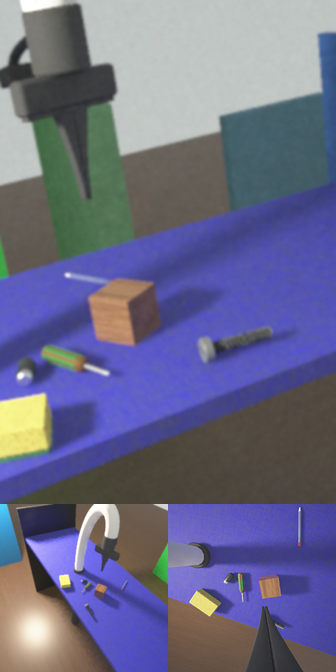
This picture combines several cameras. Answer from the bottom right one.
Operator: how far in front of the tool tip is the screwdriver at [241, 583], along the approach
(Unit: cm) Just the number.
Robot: 17.8
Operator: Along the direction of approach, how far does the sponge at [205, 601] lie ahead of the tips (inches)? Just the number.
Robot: 6.6
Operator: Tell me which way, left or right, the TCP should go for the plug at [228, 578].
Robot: left
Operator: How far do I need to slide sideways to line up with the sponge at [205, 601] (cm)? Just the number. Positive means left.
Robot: +21.3
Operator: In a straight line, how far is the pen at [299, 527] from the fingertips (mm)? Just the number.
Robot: 290
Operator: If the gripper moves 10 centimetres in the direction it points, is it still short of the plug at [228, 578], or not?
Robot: Yes
